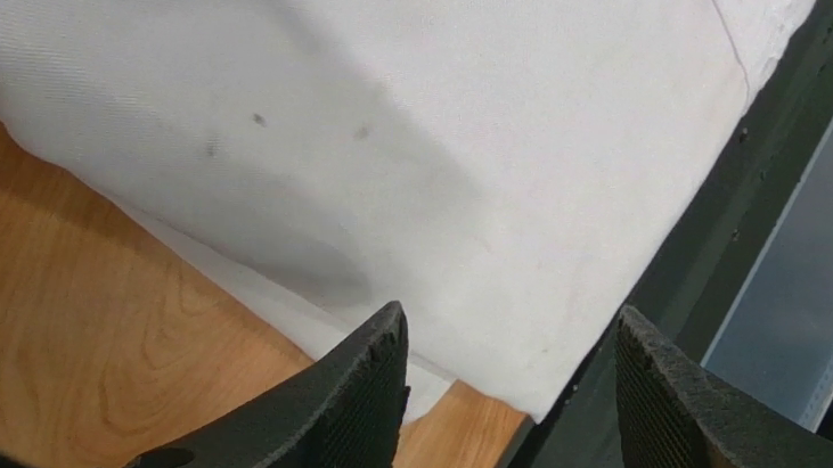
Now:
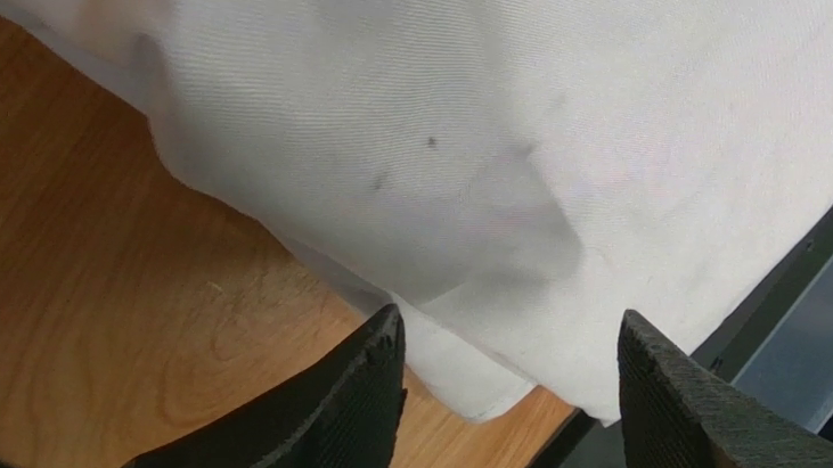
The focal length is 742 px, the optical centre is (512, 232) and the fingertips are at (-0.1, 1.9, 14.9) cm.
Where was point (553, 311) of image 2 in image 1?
[441, 296]
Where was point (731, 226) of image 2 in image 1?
[601, 205]
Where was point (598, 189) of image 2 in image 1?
[448, 170]
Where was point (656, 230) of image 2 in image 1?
[523, 211]
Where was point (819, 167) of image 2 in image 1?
[678, 148]
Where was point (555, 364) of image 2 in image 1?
[461, 354]
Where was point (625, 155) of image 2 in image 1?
[465, 137]
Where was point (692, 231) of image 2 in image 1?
[562, 211]
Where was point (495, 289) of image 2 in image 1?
[372, 272]
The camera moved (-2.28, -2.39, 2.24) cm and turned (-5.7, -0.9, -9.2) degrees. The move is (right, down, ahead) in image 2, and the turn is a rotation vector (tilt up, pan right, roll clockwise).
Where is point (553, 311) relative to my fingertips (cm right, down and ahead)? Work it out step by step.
Same point in image 1: (441, 296)
Lens distortion: small
Without the rotation = (441, 296) rotated by (5.7, 0.9, 9.2) degrees = (450, 211)
Parallax in x = 450 - 553 = -103 px
Pixels from centre = 450 - 512 = -62 px
Depth = (focal length · move right - pixels from centre · move ahead) / parallax = (742 · (-2.28) - (-62) · 2.24) / (-103) = (-1691.76 - (-138.88)) / (-103) = -1552.88 / (-103) = 15.1 cm
Right of the camera = (x - centre x) · depth / focal length = (553 - 512) · 15.1 / 742 = 0.8 cm
Down from the camera = (y - centre y) · depth / focal length = (311 - 232) · 15.1 / 742 = 1.6 cm
From the fingertips = (right, down, depth) - fingertips = (0.8, 1.6, 15.1) - (-0.1, 1.9, 14.9) = (0.9, -0.3, 0.2) cm
Would closing now pinch that exact spot? yes
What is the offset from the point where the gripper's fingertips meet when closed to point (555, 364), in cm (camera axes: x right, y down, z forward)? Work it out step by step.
Same point in image 1: (461, 354)
Lens distortion: small
Without the rotation = (461, 354) rotated by (5.7, 0.9, 9.2) degrees = (460, 271)
Parallax in x = 460 - 555 = -95 px
Pixels from centre = 460 - 512 = -52 px
Depth = (focal length · move right - pixels from centre · move ahead) / parallax = (742 · (-2.28) - (-52) · 2.24) / (-95) = (-1691.76 - (-116.48)) / (-95) = -1575.28 / (-95) = 16.6 cm
Right of the camera = (x - centre x) · depth / focal length = (555 - 512) · 16.6 / 742 = 1.0 cm
Down from the camera = (y - centre y) · depth / focal length = (364 - 232) · 16.6 / 742 = 3.0 cm
From the fingertips = (right, down, depth) - fingertips = (1.0, 3.0, 16.6) - (-0.1, 1.9, 14.9) = (1.1, 1.1, 1.7) cm
Would closing now pinch that exact spot? no
